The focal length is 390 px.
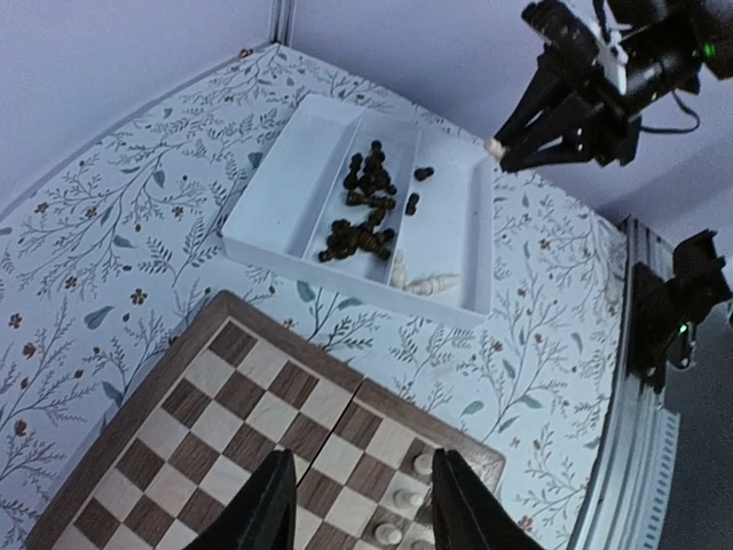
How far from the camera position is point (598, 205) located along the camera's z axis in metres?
0.60

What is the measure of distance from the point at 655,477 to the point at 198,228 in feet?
1.92

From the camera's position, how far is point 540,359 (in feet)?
1.24

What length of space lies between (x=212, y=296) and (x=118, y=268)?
0.11 metres

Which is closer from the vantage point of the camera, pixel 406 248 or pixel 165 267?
pixel 165 267

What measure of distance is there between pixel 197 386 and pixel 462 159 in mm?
435

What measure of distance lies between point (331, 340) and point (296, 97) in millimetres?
377

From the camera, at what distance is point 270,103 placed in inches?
20.29

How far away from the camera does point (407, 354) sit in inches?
13.88

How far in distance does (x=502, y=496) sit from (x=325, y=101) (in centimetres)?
50.1

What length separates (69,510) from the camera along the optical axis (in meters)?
0.19

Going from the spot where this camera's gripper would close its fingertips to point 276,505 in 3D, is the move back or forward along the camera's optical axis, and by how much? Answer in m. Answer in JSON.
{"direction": "back", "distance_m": 0.021}

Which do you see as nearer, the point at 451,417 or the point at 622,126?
the point at 622,126

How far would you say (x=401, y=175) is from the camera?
47.6cm

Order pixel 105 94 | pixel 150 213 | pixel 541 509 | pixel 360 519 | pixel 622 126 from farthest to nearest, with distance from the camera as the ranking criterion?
pixel 105 94, pixel 150 213, pixel 541 509, pixel 360 519, pixel 622 126

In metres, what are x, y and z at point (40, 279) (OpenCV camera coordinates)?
(-0.329, 0.010, 0.305)

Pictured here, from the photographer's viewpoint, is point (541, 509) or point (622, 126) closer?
point (622, 126)

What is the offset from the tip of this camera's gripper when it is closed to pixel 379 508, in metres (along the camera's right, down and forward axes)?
(0.012, 0.124, 0.157)

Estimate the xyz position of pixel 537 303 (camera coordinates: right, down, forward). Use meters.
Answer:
(0.201, 0.039, 0.419)

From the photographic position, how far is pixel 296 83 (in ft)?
1.83

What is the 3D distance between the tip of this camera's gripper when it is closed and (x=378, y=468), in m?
0.20

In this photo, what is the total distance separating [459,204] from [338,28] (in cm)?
41.1

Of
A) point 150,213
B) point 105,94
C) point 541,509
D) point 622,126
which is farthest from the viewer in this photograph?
point 105,94

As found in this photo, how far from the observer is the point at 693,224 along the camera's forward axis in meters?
0.52

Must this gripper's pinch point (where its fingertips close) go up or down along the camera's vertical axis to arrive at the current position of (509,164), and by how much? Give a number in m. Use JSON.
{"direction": "up", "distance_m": 0.130}

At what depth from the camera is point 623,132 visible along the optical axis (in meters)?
0.22

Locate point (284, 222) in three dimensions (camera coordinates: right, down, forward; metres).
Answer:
(-0.082, -0.049, 0.403)
